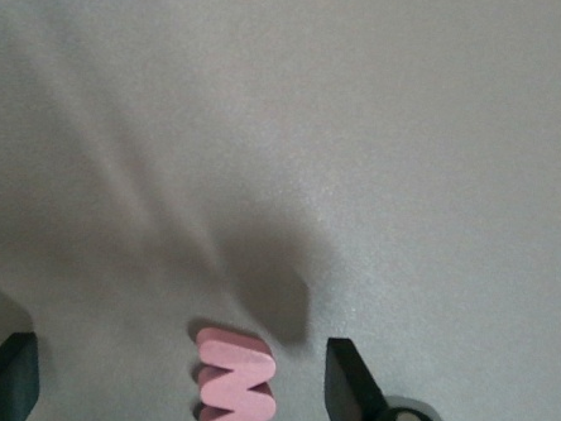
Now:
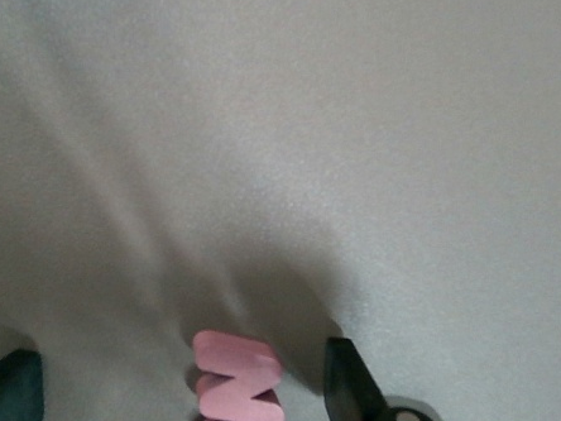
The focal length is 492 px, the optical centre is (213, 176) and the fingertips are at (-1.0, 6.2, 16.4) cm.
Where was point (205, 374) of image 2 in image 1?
[207, 366]
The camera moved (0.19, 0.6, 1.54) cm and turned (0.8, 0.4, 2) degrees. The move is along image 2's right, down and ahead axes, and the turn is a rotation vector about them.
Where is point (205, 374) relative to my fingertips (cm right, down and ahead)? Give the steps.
In image 1: (207, 366)
Lens distortion: small
With the camera's turn undone = (207, 366) rotated by (-0.8, -0.4, -2) degrees = (210, 374)
Parallax in x = 210 - 205 = 5 px, too small to triangulate
Depth ≈ 13.9 cm
Right of the camera = (x - centre x) * depth / focal length = (205 - 213) * 13.9 / 492 = -0.2 cm
Down from the camera = (y - centre y) * depth / focal length = (374 - 176) * 13.9 / 492 = 5.6 cm
Offset = (right, down, depth) - fingertips = (-0.2, 5.6, 13.9) - (-1.0, 6.2, 16.4) = (0.8, -0.6, -2.5) cm
If I closed now, would that point be between the fingertips? yes
